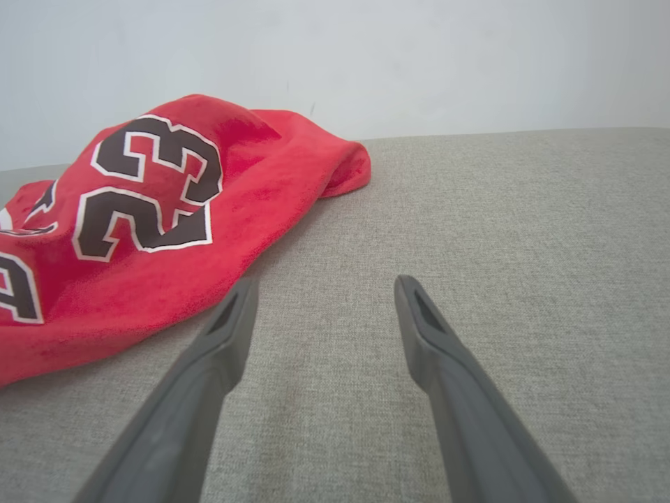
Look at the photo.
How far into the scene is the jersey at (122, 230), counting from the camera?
Around 0.179 m.
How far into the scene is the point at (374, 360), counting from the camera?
Around 0.151 m.
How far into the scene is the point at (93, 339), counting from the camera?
Around 0.158 m.
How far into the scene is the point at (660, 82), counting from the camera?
Around 0.452 m.
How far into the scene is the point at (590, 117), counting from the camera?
Around 0.490 m.
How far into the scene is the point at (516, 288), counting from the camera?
Around 0.173 m.
